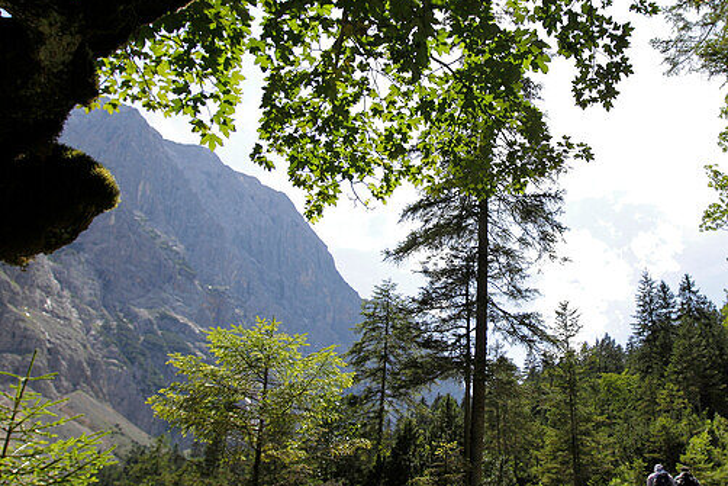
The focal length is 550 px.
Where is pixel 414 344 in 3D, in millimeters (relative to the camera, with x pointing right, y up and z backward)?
(1931, -3206, -17629)

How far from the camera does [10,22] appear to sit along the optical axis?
10.2 feet

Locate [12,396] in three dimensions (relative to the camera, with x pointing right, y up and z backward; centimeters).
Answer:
(-367, -170, -736)

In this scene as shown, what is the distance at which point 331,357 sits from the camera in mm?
10592

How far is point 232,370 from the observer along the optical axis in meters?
9.68

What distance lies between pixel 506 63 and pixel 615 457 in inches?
1319

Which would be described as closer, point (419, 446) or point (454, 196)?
point (454, 196)

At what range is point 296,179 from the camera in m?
6.73

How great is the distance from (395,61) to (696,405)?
45417mm

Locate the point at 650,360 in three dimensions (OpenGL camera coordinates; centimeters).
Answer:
(2823, -1144, -4823)

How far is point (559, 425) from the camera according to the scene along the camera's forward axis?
97.9 feet

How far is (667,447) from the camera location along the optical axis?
2629 centimetres

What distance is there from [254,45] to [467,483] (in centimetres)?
1259

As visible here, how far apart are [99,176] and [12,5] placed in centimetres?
112

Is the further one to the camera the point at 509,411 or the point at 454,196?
the point at 509,411

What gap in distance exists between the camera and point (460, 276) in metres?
17.5

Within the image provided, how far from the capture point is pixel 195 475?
1461 cm

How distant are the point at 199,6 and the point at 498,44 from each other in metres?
2.78

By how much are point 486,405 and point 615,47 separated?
1654 cm

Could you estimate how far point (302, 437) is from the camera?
9.53 m
